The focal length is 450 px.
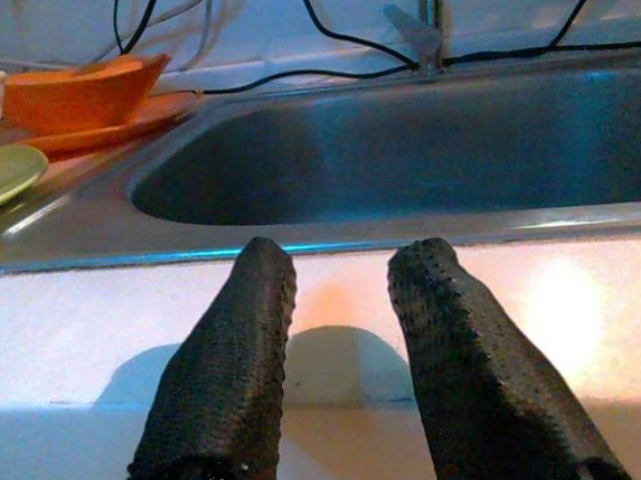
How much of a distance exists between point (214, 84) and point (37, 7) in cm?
23.9

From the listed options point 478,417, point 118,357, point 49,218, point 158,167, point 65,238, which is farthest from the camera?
point 158,167

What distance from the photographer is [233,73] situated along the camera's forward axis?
0.57 meters

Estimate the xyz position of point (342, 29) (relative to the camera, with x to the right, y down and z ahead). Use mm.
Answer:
(27, -255, 533)

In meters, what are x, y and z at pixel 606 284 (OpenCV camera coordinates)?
(0.079, 0.012, 0.125)

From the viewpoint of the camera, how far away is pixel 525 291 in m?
0.13

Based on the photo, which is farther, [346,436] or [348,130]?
[348,130]

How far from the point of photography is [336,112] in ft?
1.62

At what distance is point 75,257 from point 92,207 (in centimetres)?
6.6

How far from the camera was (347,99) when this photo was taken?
491mm

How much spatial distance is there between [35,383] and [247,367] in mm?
85

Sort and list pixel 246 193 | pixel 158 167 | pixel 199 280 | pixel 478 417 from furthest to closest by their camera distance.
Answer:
pixel 246 193, pixel 158 167, pixel 199 280, pixel 478 417

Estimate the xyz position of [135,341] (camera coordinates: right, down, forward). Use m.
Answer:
(-0.053, 0.029, 0.128)

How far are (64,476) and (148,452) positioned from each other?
0.08 meters

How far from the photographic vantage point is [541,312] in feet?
0.39

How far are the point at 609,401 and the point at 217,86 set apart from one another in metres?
0.58

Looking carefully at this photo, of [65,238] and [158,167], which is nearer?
[65,238]

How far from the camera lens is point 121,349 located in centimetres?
12.6

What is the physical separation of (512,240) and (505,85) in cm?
37.8

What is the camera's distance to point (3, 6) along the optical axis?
0.56 meters

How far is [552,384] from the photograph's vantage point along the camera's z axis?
2.51 inches

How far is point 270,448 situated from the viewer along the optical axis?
0.07 metres
